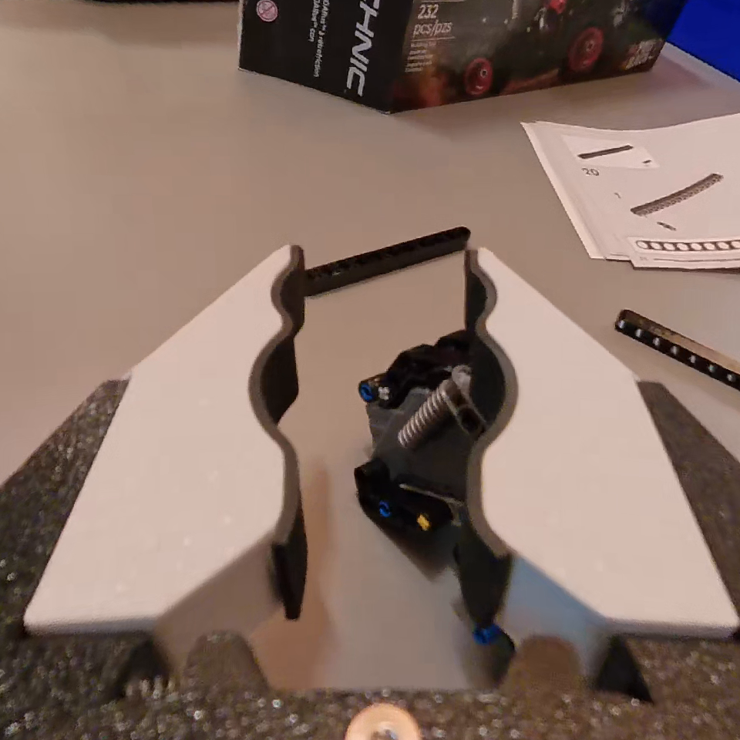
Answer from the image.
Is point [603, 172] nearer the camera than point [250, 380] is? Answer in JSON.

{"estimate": false}

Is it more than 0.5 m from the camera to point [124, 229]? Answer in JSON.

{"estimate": false}

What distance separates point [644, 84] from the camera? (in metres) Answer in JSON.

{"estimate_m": 0.448}

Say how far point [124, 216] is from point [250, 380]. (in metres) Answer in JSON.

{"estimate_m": 0.191}

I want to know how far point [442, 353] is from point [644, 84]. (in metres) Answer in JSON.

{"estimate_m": 0.398}

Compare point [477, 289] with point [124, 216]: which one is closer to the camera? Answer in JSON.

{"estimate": "point [477, 289]"}

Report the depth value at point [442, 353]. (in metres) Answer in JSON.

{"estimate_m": 0.170}

